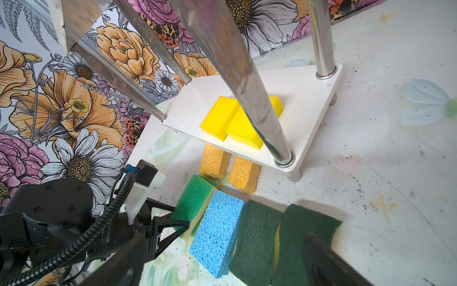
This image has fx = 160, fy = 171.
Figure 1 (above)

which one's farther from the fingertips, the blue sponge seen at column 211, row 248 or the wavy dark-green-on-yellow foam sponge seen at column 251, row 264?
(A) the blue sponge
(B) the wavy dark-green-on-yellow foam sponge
(A)
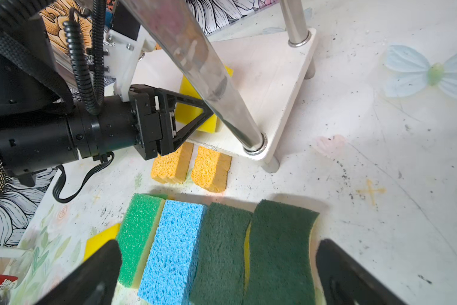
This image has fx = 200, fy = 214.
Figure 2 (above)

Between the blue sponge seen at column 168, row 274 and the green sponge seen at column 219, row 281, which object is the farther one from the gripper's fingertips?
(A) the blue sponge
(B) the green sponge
(A)
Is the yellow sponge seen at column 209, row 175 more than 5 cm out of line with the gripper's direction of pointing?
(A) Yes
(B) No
(A)
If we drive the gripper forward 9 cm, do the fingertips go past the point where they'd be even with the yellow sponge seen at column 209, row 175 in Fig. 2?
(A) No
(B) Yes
(A)
